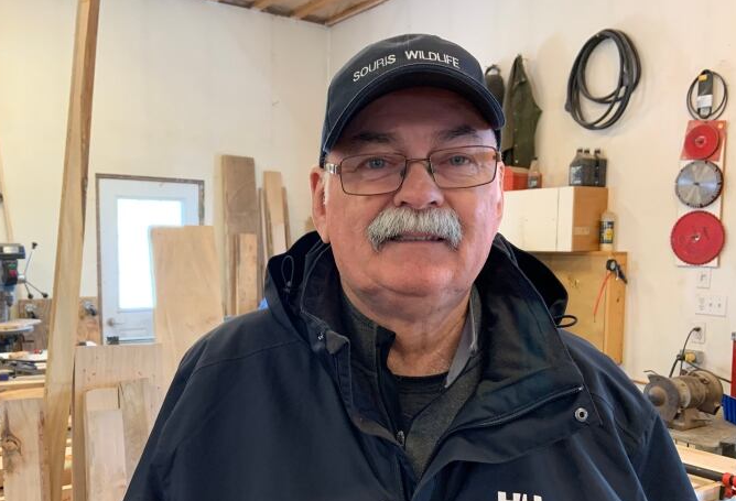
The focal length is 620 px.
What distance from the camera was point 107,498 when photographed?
1647mm

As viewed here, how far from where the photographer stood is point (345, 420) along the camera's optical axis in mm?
977

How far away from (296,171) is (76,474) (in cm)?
455

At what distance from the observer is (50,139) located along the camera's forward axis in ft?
15.8

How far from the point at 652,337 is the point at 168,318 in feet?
8.94

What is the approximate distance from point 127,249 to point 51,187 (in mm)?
752

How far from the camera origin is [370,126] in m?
1.03

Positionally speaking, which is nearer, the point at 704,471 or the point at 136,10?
the point at 704,471

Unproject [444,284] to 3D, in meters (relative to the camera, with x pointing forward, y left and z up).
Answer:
(1.00, -0.12, -0.05)

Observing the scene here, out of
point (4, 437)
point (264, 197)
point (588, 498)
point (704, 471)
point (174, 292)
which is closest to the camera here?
point (588, 498)

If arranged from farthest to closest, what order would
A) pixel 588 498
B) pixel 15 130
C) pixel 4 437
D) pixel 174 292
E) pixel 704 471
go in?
pixel 15 130, pixel 174 292, pixel 704 471, pixel 4 437, pixel 588 498

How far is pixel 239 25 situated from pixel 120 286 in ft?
8.51

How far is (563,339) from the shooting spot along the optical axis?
109 cm

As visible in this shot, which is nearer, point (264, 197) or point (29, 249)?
point (29, 249)

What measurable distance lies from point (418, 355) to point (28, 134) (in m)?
4.65

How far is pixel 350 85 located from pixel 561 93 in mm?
3389

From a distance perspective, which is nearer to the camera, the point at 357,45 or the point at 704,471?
the point at 704,471

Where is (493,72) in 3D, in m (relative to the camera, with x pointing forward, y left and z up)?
(4.47, -0.90, 1.28)

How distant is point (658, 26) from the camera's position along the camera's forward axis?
3511mm

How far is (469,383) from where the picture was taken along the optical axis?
1.05m

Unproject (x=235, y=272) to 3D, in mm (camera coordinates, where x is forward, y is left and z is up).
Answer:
(5555, 1190, -198)

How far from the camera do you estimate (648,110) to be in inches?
141

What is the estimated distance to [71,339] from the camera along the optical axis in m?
1.81
